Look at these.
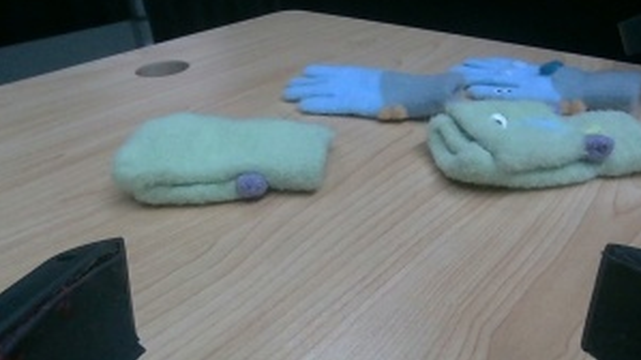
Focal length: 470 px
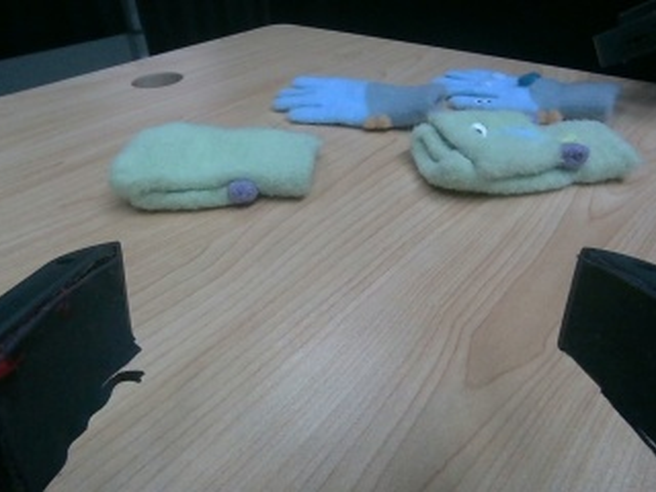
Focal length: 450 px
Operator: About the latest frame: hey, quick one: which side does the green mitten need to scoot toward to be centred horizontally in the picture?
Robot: Right
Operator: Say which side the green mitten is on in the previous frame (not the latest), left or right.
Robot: Left
